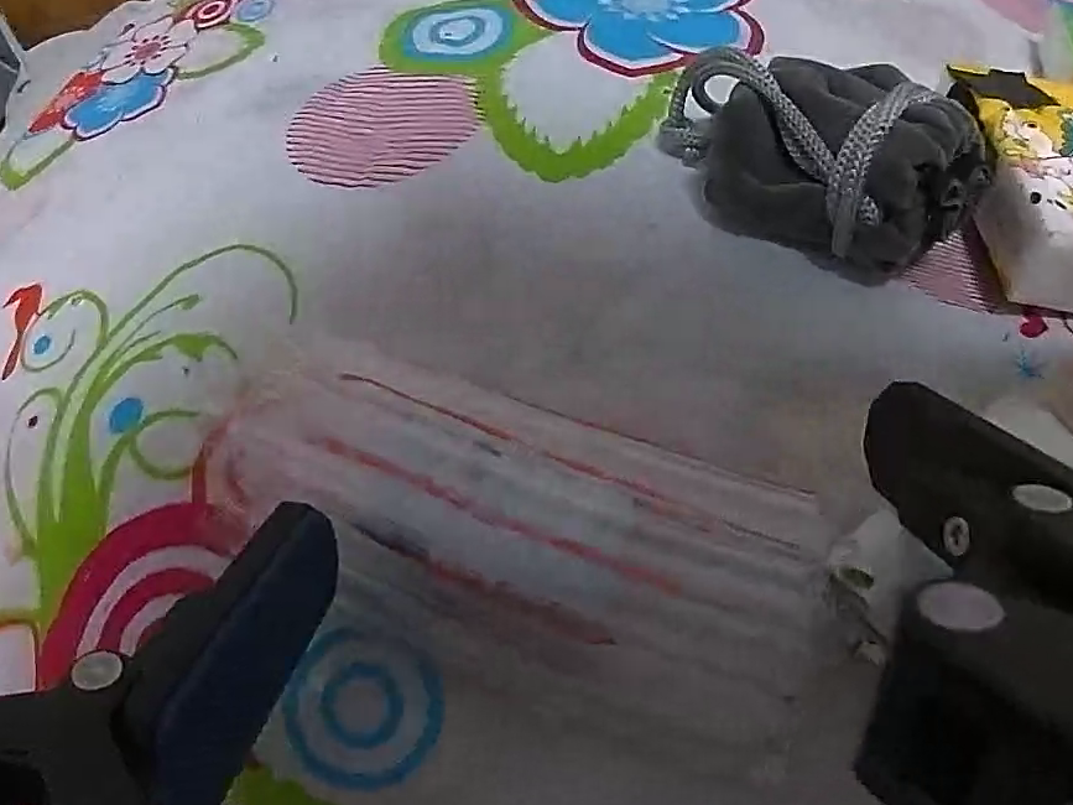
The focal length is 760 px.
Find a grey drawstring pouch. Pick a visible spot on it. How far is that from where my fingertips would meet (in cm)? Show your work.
Where the fingertips would meet: pixel (647, 493), depth: about 13.1 cm
Grey drawstring pouch: pixel (864, 169), depth: about 15.1 cm
Ahead = object depth - fingertip depth = 15.1 - 13.1 = 2.0 cm
Right of the fingertips: about 4.5 cm
Down from the fingertips: about -6.1 cm
Straight-line distance = sqrt(ahead^2 + right^2 + down^2) = sqrt(2.0^2 + 4.5^2 + (-6.1)^2) = 7.8 cm
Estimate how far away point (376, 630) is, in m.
0.111
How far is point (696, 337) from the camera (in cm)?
15.7
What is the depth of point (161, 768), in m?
0.054
